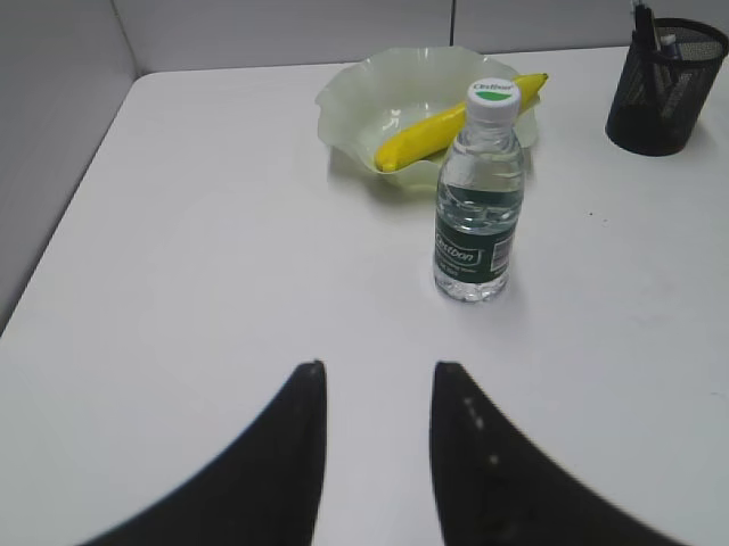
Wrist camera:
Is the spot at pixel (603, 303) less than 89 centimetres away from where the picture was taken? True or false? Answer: true
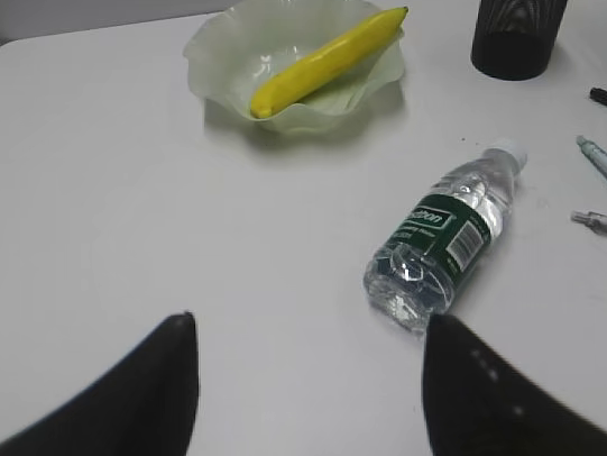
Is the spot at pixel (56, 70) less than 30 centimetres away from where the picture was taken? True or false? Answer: false
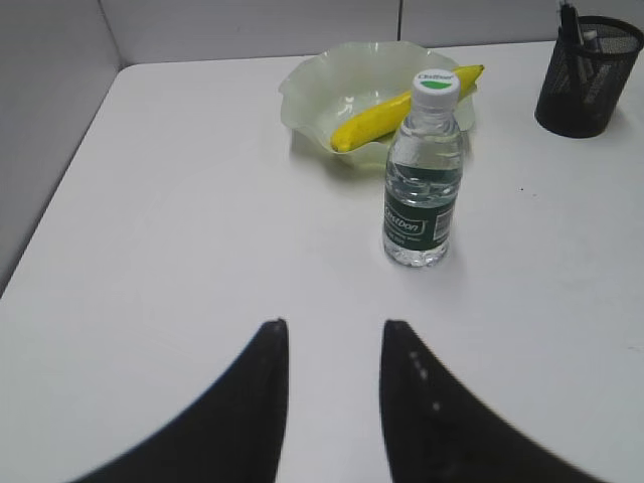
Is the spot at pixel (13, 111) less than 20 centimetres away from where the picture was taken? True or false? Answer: false
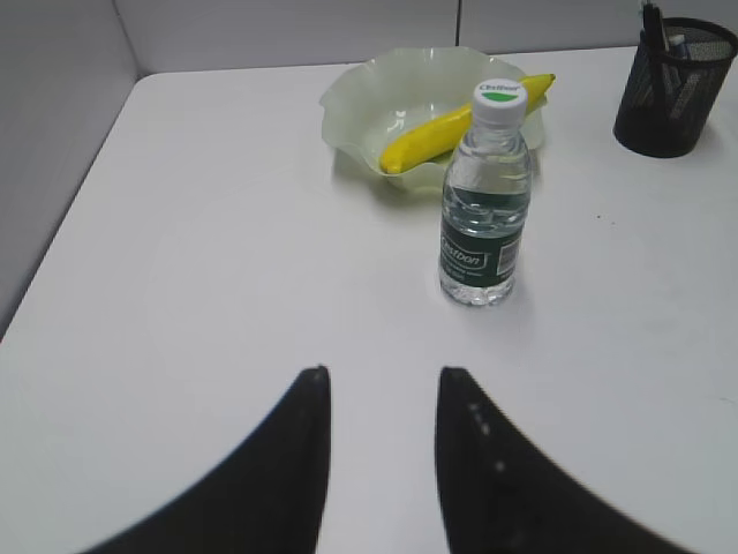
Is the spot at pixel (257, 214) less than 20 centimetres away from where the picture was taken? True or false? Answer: false
